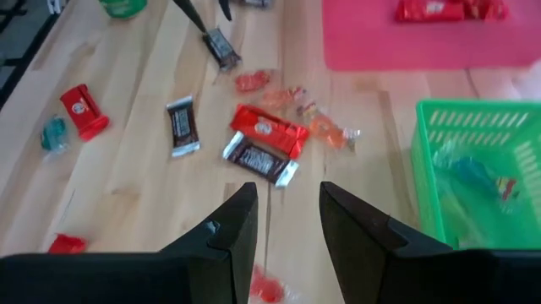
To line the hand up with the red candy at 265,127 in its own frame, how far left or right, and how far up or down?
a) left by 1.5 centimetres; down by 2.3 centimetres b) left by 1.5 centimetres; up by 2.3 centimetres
a
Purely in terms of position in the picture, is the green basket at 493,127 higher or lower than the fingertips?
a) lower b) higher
b
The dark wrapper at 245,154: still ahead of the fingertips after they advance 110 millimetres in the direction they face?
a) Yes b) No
a
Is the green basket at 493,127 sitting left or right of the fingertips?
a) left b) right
b
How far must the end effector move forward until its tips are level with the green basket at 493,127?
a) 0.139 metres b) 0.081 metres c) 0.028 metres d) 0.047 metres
a
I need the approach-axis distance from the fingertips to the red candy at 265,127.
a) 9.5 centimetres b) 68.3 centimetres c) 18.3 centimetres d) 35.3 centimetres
c
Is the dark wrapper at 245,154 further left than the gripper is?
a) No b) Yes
b
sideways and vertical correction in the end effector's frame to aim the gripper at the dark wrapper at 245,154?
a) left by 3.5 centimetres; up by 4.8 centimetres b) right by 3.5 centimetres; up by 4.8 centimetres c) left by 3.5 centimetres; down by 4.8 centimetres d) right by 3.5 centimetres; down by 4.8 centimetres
c
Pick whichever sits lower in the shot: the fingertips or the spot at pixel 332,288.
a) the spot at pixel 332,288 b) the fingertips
a
